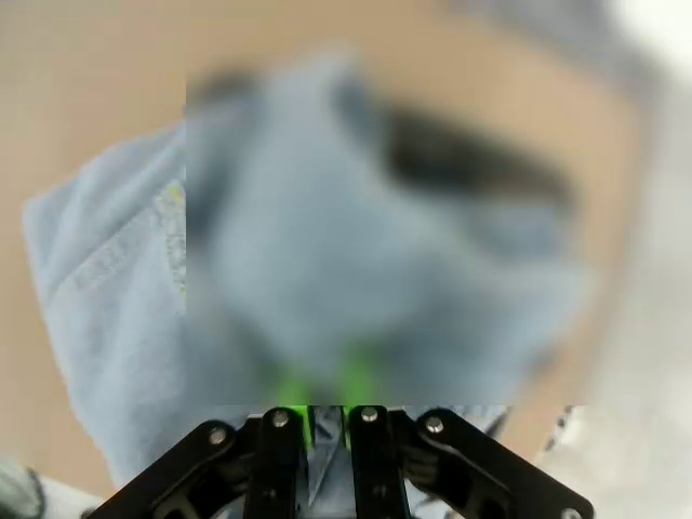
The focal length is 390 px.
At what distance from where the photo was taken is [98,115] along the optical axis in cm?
27.2

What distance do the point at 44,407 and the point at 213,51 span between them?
1.310ft

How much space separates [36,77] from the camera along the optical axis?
0.251 m

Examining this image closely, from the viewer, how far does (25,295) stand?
295mm

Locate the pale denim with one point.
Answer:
(118, 303)

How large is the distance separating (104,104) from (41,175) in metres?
0.089

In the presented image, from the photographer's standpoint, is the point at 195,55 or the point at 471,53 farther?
the point at 471,53

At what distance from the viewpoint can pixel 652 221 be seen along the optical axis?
36.5 cm

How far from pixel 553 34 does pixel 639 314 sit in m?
0.349

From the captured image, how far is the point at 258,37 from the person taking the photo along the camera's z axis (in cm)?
27.5

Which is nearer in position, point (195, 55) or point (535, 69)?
point (195, 55)

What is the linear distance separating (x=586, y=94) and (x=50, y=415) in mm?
663

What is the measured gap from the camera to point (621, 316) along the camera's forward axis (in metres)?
0.393

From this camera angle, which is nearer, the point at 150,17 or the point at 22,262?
the point at 150,17

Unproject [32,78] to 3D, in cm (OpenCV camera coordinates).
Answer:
(-29.2, -17.8, 25.0)

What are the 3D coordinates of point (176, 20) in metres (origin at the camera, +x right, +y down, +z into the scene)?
(-0.142, -0.209, 0.263)

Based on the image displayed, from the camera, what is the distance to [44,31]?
240 mm

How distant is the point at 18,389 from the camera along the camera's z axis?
313 mm
